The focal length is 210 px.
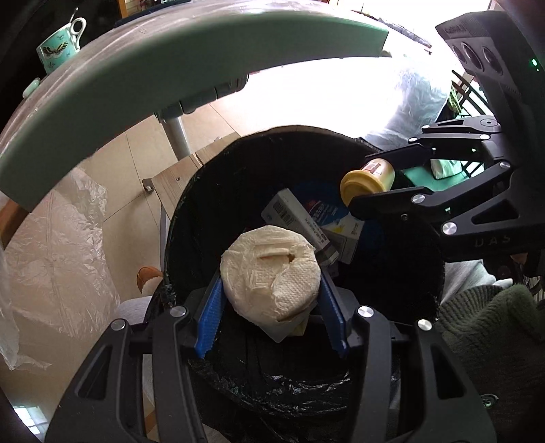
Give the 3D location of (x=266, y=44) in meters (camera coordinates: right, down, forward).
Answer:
(-0.002, -0.092, 0.079)

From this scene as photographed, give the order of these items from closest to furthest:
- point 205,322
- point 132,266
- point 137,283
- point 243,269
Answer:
point 205,322, point 243,269, point 137,283, point 132,266

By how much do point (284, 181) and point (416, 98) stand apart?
328 millimetres

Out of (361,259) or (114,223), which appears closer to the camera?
(361,259)

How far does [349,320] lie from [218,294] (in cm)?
6.2

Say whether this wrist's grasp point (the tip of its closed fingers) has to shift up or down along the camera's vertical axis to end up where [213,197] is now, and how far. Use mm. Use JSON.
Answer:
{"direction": "up", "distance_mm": 57}

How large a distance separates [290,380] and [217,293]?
0.11m

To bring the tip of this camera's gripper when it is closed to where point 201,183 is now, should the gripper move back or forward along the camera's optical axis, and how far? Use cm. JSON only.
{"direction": "forward", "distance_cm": 3.2}

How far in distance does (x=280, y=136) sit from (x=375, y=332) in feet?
0.55

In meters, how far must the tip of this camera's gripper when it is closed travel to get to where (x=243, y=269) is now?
0.03

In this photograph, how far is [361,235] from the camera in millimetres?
243

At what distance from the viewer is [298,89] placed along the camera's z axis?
1261mm

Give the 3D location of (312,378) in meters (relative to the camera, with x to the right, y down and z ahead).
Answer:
(0.035, 0.129, 0.135)

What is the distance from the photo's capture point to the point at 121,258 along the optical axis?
2.500 ft

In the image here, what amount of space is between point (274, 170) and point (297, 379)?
192mm

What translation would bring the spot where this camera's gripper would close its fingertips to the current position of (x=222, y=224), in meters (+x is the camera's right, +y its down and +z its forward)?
(-0.047, -0.033, 0.071)

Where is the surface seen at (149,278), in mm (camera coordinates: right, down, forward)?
(-400, 185, 593)

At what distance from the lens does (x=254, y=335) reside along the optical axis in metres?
0.19

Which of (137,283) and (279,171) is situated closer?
(279,171)

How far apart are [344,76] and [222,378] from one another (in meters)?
1.99

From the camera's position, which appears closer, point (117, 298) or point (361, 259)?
point (361, 259)

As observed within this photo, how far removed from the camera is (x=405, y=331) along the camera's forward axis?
0.209 feet

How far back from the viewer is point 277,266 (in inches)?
3.97

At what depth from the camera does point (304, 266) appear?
100mm

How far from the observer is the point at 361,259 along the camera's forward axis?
0.26 metres

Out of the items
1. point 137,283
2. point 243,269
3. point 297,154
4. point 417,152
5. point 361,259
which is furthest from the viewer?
point 137,283

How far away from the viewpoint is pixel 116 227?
812 mm
